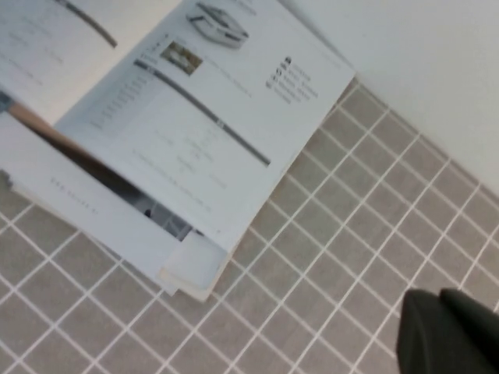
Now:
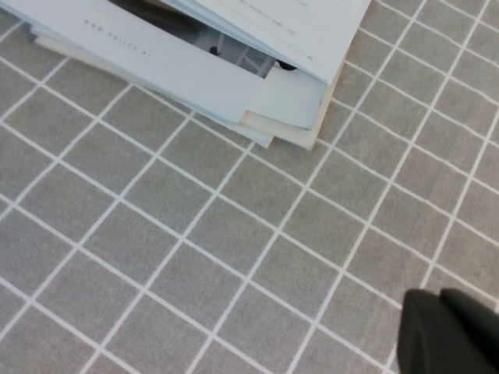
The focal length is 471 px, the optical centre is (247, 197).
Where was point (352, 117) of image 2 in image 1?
[242, 276]
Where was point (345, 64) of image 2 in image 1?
[248, 230]
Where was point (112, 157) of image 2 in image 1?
[55, 292]
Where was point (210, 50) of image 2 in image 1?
[145, 212]
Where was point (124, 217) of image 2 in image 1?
[55, 342]
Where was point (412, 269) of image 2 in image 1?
out of view
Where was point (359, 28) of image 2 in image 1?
[268, 200]
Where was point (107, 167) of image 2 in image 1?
[50, 299]
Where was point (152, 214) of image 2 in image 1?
[75, 342]
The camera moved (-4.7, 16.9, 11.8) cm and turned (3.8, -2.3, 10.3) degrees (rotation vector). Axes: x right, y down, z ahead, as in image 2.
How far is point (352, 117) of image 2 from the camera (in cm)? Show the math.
Same point in image 1: (242, 276)
Lens distortion: small
Corrected for the turn = (242, 276) rotated by (-3.8, 2.3, -10.3) degrees = (278, 306)
Disparity in y = 306 - 117 = 189 px
Pixels from centre = 306 - 197 = 109 px
Depth = (focal length * move down - pixels from centre * move ahead) / disparity = (471 * 16.9 - 109 * 11.8) / 189 = (7959.9 - 1286.2) / 189 = 6673.7 / 189 = 35.3 cm
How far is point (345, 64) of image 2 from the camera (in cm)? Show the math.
Same point in image 1: (248, 230)
Lens distortion: small
Corrected for the turn = (248, 230) rotated by (-3.8, 2.3, -10.3) degrees = (276, 259)
Disparity in y = 259 - 64 = 195 px
Pixels from centre = 259 - 197 = 62 px
Depth = (focal length * move down - pixels from centre * move ahead) / disparity = (471 * 16.9 - 62 * 11.8) / 195 = (7959.9 - 731.6) / 195 = 7228.3 / 195 = 37.1 cm
